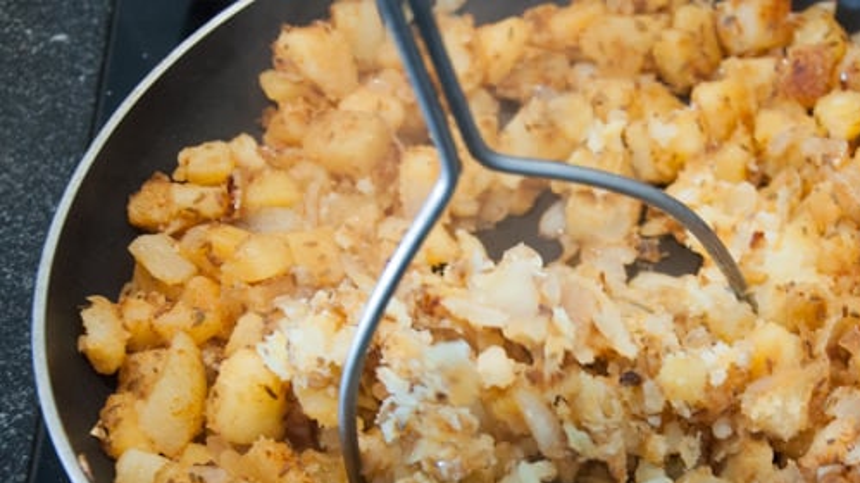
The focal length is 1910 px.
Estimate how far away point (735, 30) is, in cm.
53.1
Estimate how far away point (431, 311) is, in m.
0.473
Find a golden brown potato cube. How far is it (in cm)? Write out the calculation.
Location: (174, 397)
Endpoints: (164, 454), (186, 335)
Size in pixels = √((186 − 164)² + (454 − 335)²) = 121 px
Real size ≈ 2.9 cm
Distance from the camera = focal length × real size / size in pixels = 1910 × 2.9 / 121 = 45.8 cm
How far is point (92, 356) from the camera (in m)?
0.466
